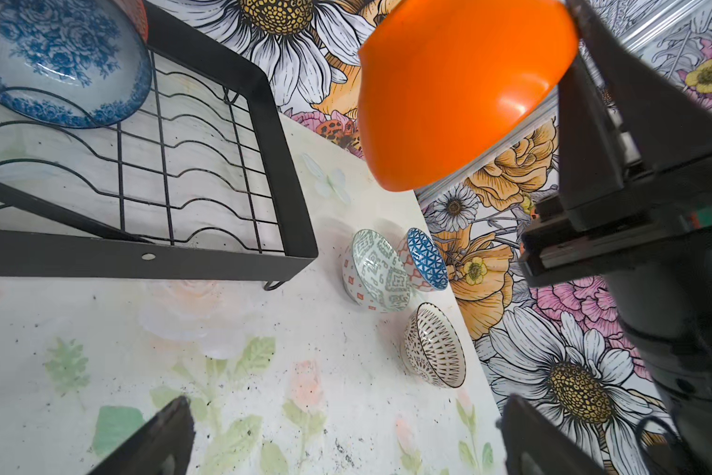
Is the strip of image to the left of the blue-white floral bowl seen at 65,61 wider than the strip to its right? No
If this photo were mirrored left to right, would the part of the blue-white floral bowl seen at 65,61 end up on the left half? No
